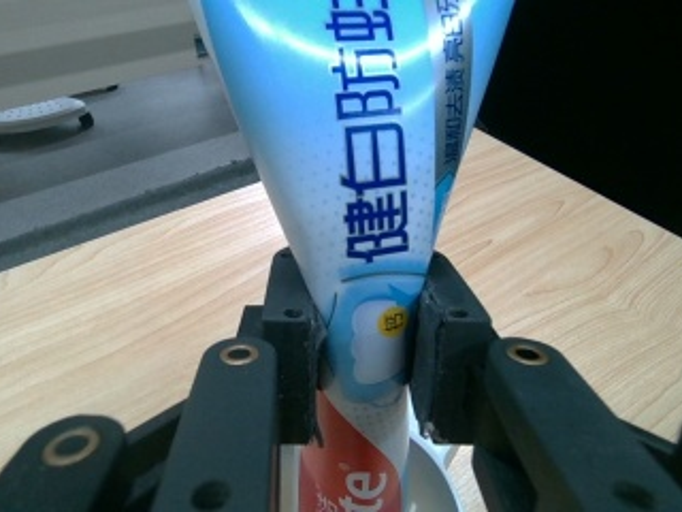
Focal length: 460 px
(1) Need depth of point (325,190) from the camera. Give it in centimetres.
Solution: About 7.8 centimetres.
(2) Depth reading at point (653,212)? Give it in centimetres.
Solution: About 106.7 centimetres.
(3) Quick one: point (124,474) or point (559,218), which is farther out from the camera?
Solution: Point (559,218).
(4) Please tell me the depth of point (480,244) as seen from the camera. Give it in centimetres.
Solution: About 39.3 centimetres.
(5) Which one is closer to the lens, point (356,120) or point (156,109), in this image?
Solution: Point (356,120).
